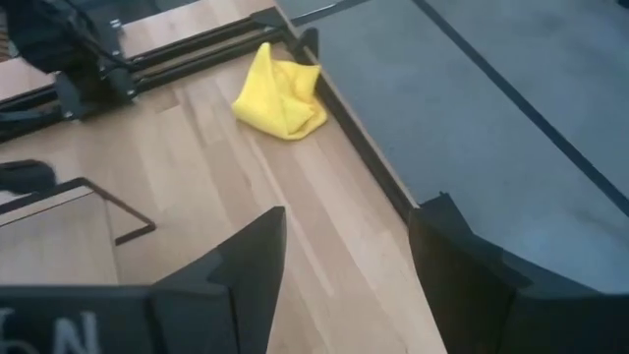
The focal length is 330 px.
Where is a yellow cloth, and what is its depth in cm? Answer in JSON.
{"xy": [276, 104], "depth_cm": 56.8}
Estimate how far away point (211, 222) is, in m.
0.51
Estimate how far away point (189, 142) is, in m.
0.57
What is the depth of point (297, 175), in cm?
54.7
